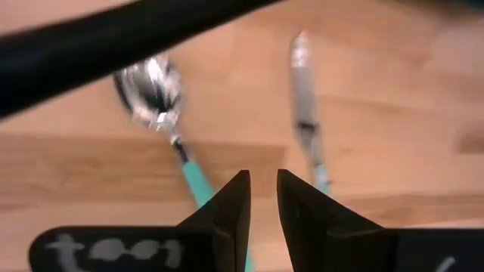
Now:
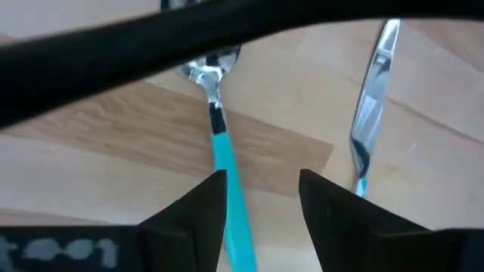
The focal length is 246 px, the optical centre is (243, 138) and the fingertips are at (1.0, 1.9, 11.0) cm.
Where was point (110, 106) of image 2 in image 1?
[96, 163]
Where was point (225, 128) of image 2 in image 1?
[190, 157]
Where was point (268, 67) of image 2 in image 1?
[211, 101]
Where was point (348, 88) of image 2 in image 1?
[279, 100]
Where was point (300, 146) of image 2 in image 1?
[256, 154]
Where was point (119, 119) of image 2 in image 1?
[105, 172]
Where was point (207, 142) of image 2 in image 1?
[178, 171]
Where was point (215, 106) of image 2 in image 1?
[178, 142]
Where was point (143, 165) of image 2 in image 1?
[133, 203]
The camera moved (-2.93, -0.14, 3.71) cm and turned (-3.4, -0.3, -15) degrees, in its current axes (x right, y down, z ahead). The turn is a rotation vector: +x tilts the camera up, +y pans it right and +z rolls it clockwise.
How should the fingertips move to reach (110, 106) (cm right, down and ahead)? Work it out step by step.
Same point in image 1: (96, 163)
Lens distortion: small, but the shift is too small to rely on once the turn is undone
Estimated depth ≈ 13.5 cm
Right of the camera = (x - centre x) · depth / focal length = (110 - 243) · 13.5 / 246 = -7.3 cm
Down from the camera = (y - centre y) · depth / focal length = (106 - 138) · 13.5 / 246 = -1.8 cm
From the fingertips = (right, down, depth) - fingertips = (-7.3, -1.8, 13.5) - (1.0, 1.9, 11.0) = (-8.3, -3.7, 2.5) cm
Between the fingers? no
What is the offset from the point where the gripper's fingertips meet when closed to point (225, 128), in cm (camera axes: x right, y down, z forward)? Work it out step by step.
Same point in image 1: (190, 157)
Lens distortion: small
With the camera's turn undone = (190, 157) rotated by (3.4, 0.3, 15) degrees = (190, 128)
Disparity in x = 190 - 225 = -35 px
Pixels from centre = 190 - 243 = -53 px
Depth = (focal length · move right - pixels from centre · move ahead) / disparity = (246 · (-2.93) - (-53) · 3.71) / (-35) = (-720.78 - (-196.63)) / (-35) = -524.15 / (-35) = 15.0 cm
Right of the camera = (x - centre x) · depth / focal length = (225 - 243) · 15.0 / 246 = -1.1 cm
Down from the camera = (y - centre y) · depth / focal length = (128 - 138) · 15.0 / 246 = -0.6 cm
From the fingertips = (right, down, depth) - fingertips = (-1.1, -0.6, 15.0) - (1.0, 1.9, 11.0) = (-2.1, -2.5, 4.0) cm
Between the fingers? no
